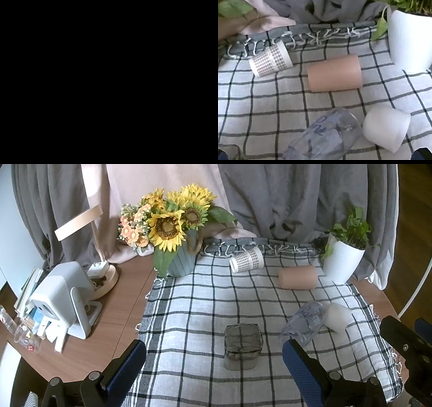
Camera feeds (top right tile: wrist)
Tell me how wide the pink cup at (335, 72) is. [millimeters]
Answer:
Something like 66 mm.
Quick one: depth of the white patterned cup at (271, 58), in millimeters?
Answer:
I'd estimate 518 mm.
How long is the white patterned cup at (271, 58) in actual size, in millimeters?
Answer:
It comes to about 95 mm.
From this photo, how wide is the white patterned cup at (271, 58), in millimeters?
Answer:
roughly 60 mm
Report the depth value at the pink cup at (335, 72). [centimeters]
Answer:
Roughly 45.1 cm from the viewpoint.
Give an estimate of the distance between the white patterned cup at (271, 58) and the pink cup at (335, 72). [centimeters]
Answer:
Roughly 15.9 cm in a straight line.
